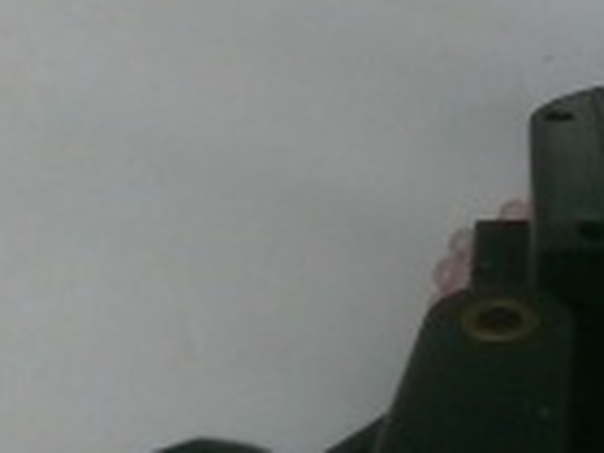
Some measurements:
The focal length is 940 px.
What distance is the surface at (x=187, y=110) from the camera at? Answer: approx. 14.0 cm
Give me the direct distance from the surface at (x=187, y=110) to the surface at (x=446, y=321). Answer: approx. 7.6 cm
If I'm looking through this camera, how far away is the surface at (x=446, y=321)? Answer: approx. 7.4 cm
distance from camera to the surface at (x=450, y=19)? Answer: approx. 13.7 cm
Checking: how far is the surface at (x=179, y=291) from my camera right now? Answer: approx. 13.0 cm
